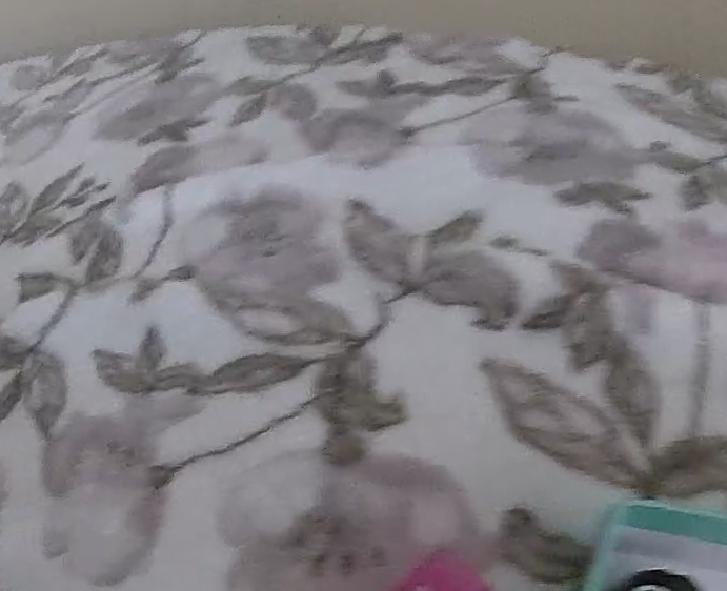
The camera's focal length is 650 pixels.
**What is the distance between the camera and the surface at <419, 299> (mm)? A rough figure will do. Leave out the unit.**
228

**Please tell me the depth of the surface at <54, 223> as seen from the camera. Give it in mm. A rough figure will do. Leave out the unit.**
299

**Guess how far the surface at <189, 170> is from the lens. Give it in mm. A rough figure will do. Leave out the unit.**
303

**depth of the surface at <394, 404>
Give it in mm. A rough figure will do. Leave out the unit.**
202

